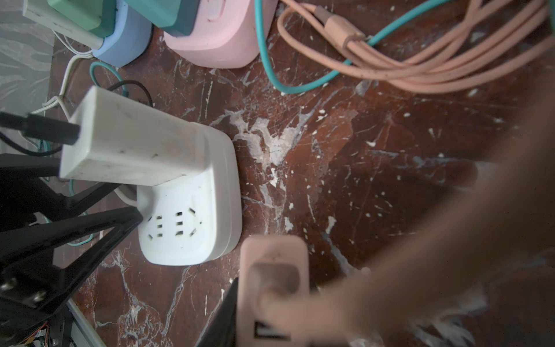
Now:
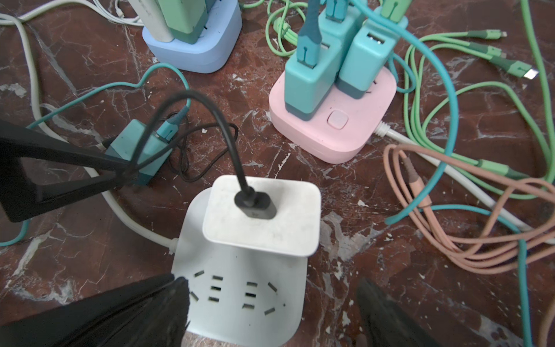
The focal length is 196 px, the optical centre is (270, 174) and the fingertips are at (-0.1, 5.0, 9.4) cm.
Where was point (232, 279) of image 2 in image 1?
[167, 214]
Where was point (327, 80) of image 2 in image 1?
out of view
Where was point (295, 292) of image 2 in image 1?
[206, 208]
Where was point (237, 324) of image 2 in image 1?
[174, 249]
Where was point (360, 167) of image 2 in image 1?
[277, 50]
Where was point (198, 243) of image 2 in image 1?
[151, 195]
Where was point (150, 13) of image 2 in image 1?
[70, 29]
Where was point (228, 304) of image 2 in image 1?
[167, 236]
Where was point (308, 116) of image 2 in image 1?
[186, 28]
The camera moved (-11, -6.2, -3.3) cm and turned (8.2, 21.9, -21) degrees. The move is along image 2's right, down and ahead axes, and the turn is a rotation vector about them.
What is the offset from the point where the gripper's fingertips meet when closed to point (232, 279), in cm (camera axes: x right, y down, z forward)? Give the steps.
In image 1: (167, 214)
Lens distortion: small
Corrected for the turn = (167, 214) rotated by (-8.2, -21.9, 21) degrees = (16, 191)
Parallax in x = 16 - 232 = -216 px
Pixels from centre = 16 - 270 = -254 px
Depth = (focal length * move right - pixels from centre * move ahead) / parallax = (196 * (-11) - (-254) * (-3.3)) / (-216) = (-2156 - 838.2) / (-216) = -2994.2 / (-216) = 13.9 cm
Right of the camera ≈ -2.7 cm
Down from the camera ≈ 7.0 cm
Offset = (right, down, depth) - fingertips = (-2.7, 7.0, 13.9) - (-0.1, 5.0, 9.4) = (-2.6, 2.0, 4.5) cm
Between the fingers? no
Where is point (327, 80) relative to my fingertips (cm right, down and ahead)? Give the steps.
In image 1: out of view, so can't triangulate
Depth by eye ≈ 14.6 cm
Right of the camera ≈ 4.3 cm
Down from the camera ≈ -6.5 cm
Offset = (right, down, depth) - fingertips = (4.3, -6.5, 14.6) - (-0.1, 5.0, 9.4) = (4.4, -11.5, 5.2) cm
Between the fingers? no
